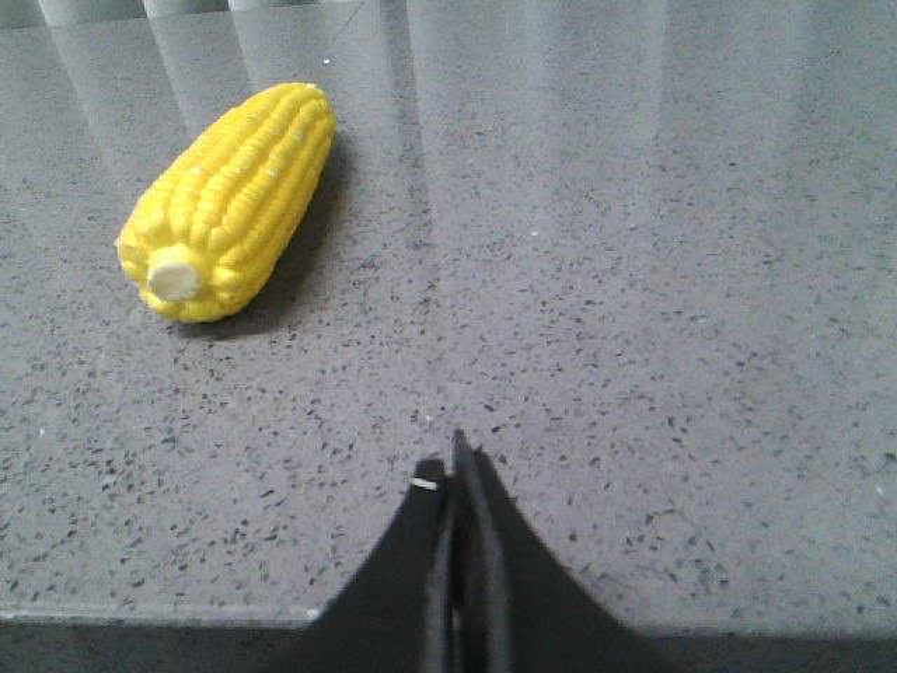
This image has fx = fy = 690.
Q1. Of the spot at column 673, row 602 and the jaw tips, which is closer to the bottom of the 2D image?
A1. The spot at column 673, row 602 is nearer the bottom of the 2D image than the jaw tips.

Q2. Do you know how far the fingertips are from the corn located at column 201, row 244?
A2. Looks like 137 millimeters.

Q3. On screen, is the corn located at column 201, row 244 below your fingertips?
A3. No.

